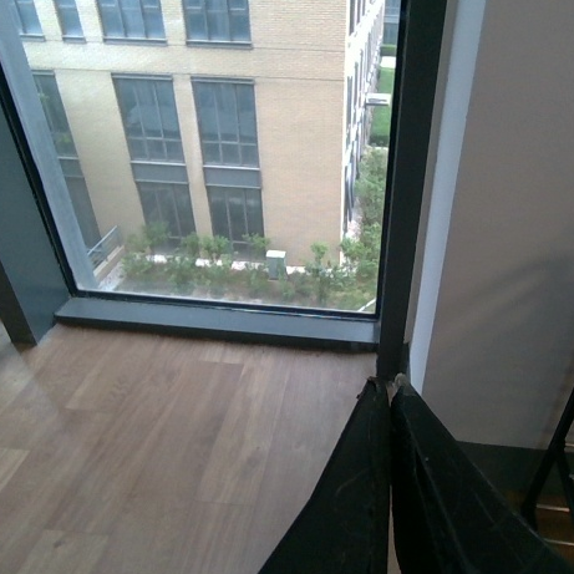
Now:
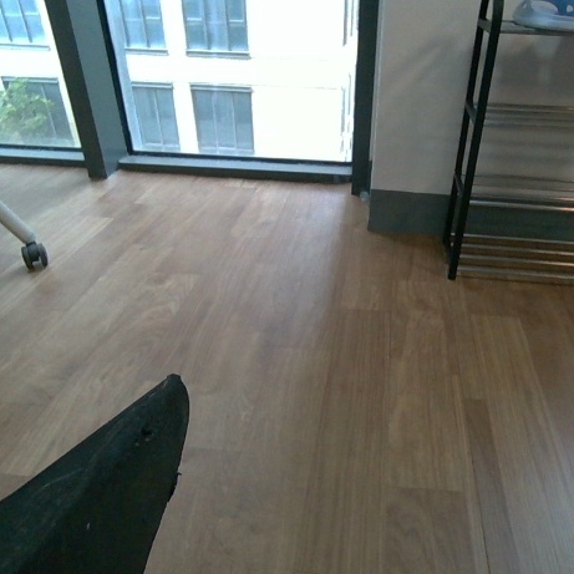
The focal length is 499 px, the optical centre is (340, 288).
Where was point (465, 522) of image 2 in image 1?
hidden
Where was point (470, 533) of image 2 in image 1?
hidden
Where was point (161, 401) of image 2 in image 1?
on the gripper
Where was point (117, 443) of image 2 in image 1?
on the gripper
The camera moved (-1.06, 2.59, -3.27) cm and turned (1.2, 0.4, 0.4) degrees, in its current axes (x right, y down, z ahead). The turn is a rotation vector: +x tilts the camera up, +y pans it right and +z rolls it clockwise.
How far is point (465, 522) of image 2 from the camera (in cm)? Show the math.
Match in image 1: hidden, so can't triangulate
Depth by eye ≈ 61.7 cm
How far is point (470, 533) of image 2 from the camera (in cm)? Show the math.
Match in image 1: hidden, so can't triangulate
Depth by eye ≈ 60.5 cm
